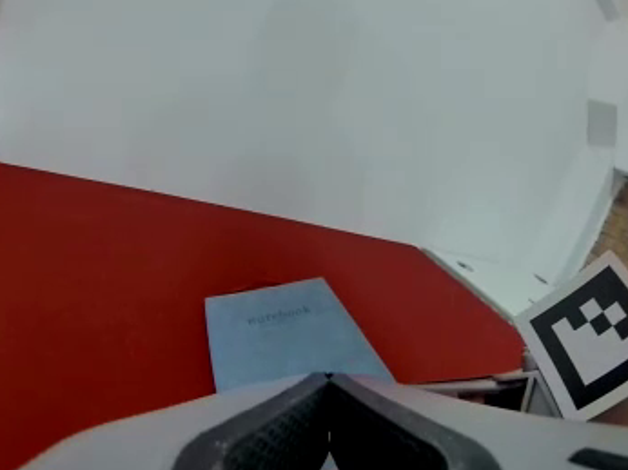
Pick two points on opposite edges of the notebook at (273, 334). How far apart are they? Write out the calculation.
Real span ≈ 15.7 cm
Opposite edges: (208, 338), (359, 329)
Span in the image = √((359 − 208)² + (338 − 329)²) = 151 px
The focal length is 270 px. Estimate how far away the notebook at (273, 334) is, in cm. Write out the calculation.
Distance from the camera = focal length × real span ÷ span in the image = 270 × 15.7 ÷ 151 = 28.1 cm
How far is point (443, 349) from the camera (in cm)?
39.3
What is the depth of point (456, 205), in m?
0.853
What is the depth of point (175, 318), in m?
0.272
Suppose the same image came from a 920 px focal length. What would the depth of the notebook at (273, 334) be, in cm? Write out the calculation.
Distance from the camera = focal length × real span ÷ span in the image = 920 × 15.7 ÷ 151 = 95.7 cm
